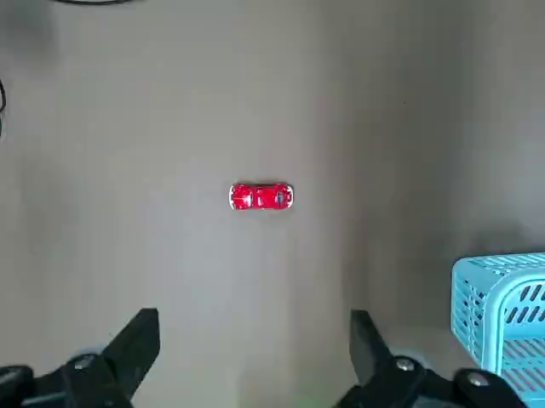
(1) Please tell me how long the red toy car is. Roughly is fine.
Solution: 12 centimeters
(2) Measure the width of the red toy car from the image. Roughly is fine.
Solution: 4 centimeters
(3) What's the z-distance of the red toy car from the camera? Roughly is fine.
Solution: 60 centimeters
